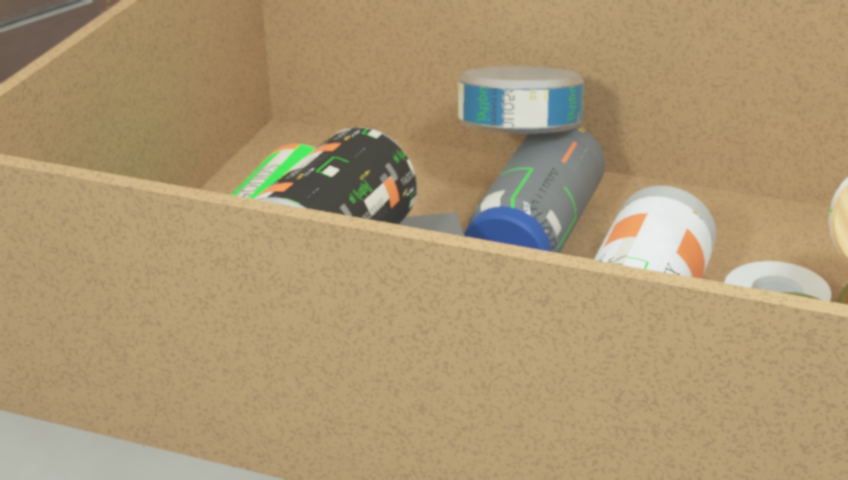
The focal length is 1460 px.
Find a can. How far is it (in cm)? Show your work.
Location: (520, 99)
Edges: (459, 99), (582, 99)
Span in the image = 582 − 459 = 123 px
Physical span ≈ 8.2 cm
Depth = focal length × physical span ÷ span in the image = 1460 × 8.2 ÷ 123 = 97.3 cm
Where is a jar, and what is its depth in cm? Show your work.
Location: (540, 191)
Edges: (502, 170), (581, 214)
Span in the image = √((581 − 502)² + (214 − 170)²) = 90 px
Physical span ≈ 6.0 cm
Depth = focal length × physical span ÷ span in the image = 1460 × 6.0 ÷ 90 = 97.3 cm
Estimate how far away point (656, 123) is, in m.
1.051
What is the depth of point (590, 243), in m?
1.000
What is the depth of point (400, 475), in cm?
76.8
